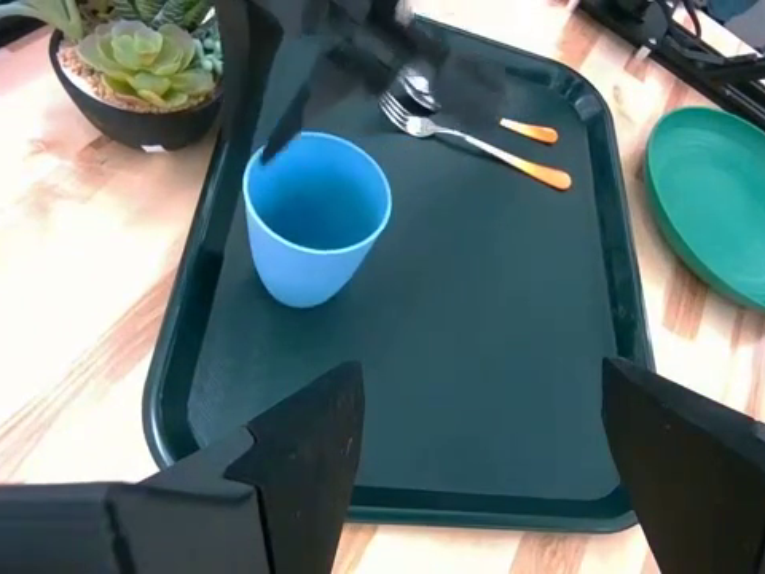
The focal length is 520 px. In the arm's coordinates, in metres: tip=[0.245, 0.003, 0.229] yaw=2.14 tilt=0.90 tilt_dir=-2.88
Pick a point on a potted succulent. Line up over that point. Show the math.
Potted succulent: at (142, 66)
Spot straight below the gripper: (308, 502)
Offset right in the picture ≈ -0.139 m
Offset up in the picture ≈ 0.235 m
Picture right, in the arm's axes = (cos(yaw), sin(yaw)) = (cos(2.14), sin(2.14)) = (-0.539, 0.842)
Picture up, in the arm's axes = (-sin(yaw), cos(yaw)) = (-0.842, -0.539)
Move = offset right × picture right + offset up × picture up = -0.139 × (-0.539, 0.842) + 0.235 × (-0.842, -0.539) = (-0.123, -0.244) m
Target = tip + move = (0.245, 0.003) + (-0.123, -0.244) = (0.122, -0.241) m
Length of the move = √((-0.123)² + (-0.244)²) = 0.273 m
Lined up already (within 0.02 m)? 0.273 ≥ 0.02, so no
